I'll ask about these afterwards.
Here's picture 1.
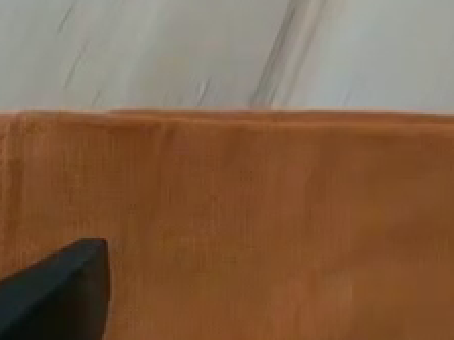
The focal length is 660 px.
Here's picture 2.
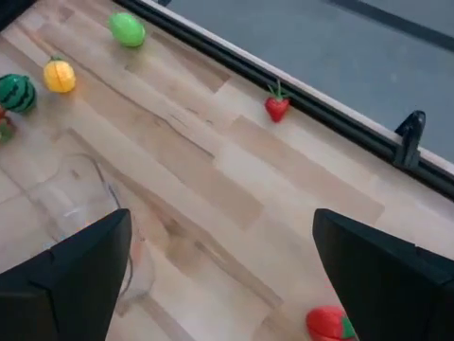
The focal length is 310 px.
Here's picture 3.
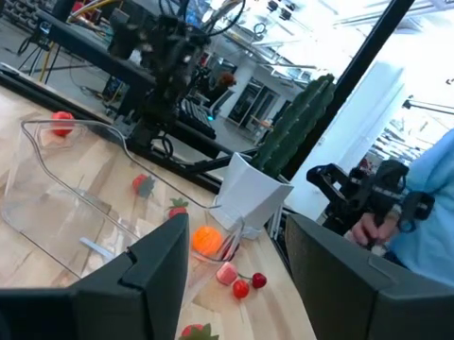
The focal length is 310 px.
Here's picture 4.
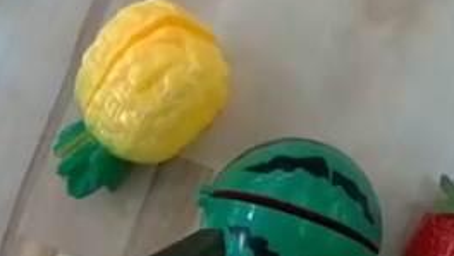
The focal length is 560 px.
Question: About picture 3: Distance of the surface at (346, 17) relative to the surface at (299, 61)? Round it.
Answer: 80 centimeters

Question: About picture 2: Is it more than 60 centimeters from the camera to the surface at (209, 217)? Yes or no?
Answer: no

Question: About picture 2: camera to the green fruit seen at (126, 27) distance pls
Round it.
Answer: 48 centimeters

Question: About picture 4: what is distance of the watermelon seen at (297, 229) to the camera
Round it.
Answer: 17 centimeters

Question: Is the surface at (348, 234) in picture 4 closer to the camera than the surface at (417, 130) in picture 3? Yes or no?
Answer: yes

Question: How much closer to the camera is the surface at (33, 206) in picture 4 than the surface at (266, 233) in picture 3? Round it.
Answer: 36 centimeters

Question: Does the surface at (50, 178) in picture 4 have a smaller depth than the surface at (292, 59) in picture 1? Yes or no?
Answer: no

